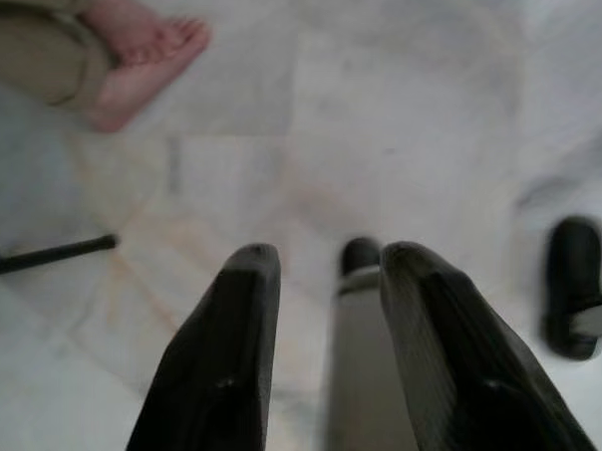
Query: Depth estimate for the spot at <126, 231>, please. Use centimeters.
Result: Roughly 75.2 centimetres
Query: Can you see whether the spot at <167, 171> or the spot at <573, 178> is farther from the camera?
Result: The spot at <167, 171>
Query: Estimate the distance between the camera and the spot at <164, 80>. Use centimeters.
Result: Roughly 66.6 centimetres
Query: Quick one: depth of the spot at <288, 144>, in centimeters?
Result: Roughly 63.2 centimetres
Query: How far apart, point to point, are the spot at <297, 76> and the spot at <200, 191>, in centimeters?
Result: Roughly 24.1 centimetres
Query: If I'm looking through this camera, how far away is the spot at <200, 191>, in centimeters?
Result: Roughly 66.9 centimetres
